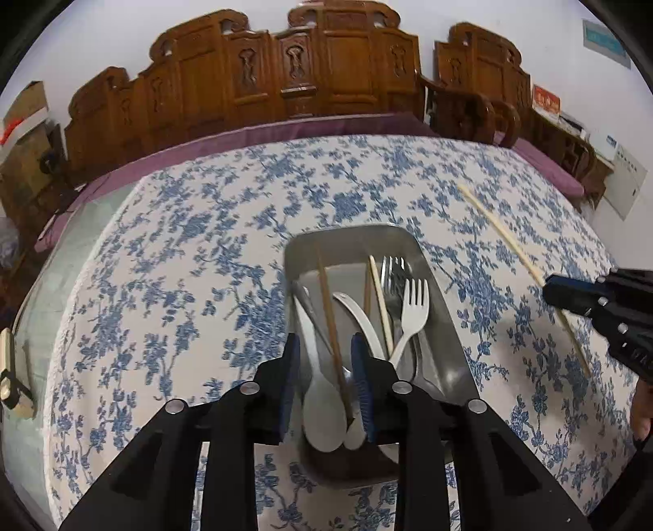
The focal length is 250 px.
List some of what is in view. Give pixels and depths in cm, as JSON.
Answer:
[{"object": "white fork", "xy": [412, 315], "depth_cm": 20.8}, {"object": "metal tray", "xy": [445, 311], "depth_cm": 17.8}]

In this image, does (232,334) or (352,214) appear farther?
(352,214)

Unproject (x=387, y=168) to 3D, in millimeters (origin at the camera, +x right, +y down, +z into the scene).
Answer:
(110, -198, 413)

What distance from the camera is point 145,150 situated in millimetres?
936

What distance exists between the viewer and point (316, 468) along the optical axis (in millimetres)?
147

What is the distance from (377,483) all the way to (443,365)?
0.12 meters

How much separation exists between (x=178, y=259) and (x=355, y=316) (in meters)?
0.24

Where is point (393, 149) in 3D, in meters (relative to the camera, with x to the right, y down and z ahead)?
(0.141, -0.270, 0.467)

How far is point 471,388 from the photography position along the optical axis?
0.14 metres

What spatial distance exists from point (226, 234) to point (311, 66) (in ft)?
3.38

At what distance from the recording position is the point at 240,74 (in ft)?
2.67

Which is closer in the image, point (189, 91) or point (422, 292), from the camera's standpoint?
point (422, 292)

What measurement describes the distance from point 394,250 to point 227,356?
0.19 meters

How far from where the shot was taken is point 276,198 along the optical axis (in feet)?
1.19

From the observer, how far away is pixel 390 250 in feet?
0.82

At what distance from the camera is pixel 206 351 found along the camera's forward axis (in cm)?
21.5

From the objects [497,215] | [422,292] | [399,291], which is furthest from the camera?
[497,215]

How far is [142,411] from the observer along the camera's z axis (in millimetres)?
171
